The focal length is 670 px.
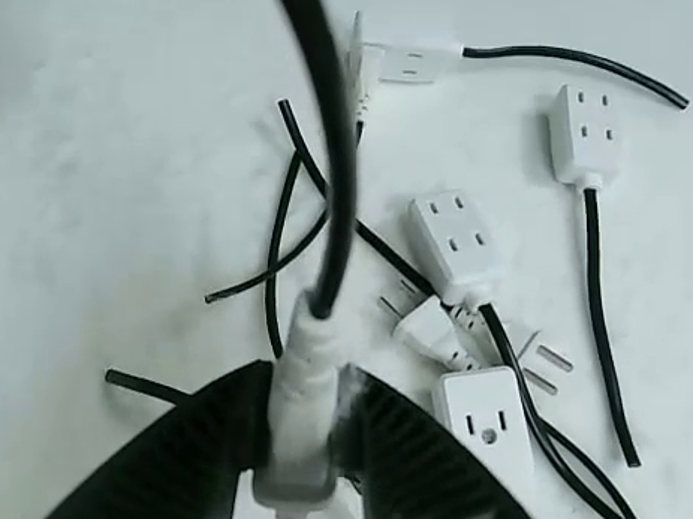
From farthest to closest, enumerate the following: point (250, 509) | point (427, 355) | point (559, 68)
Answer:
point (559, 68) → point (427, 355) → point (250, 509)

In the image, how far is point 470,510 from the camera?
0.305 ft

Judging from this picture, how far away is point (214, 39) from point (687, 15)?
0.28 meters

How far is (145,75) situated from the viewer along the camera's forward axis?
35.9 centimetres

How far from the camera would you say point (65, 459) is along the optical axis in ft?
0.82

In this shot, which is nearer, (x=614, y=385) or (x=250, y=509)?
(x=250, y=509)

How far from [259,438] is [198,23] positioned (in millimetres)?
312

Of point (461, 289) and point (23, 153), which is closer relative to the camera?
point (461, 289)

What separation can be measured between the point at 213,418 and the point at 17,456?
17.2cm

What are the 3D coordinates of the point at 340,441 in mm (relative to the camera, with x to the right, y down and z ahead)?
(-1, 35, 126)

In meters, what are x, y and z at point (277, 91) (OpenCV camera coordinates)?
(-0.036, -0.088, 0.361)

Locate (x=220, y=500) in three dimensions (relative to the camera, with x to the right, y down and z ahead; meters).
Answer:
(-0.019, 0.037, 0.101)

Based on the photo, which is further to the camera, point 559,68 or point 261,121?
point 559,68

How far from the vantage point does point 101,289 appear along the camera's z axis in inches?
11.42

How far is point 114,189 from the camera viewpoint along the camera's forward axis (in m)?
0.32

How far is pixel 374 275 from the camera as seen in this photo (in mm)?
305

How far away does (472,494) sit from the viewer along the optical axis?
97 mm

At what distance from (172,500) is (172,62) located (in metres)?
0.31

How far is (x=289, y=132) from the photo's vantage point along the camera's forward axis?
0.34 m

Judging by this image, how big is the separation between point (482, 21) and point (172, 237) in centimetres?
22.4

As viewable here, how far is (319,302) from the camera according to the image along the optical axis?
0.12 meters

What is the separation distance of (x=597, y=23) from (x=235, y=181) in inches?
9.46

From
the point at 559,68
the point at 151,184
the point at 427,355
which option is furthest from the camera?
the point at 559,68
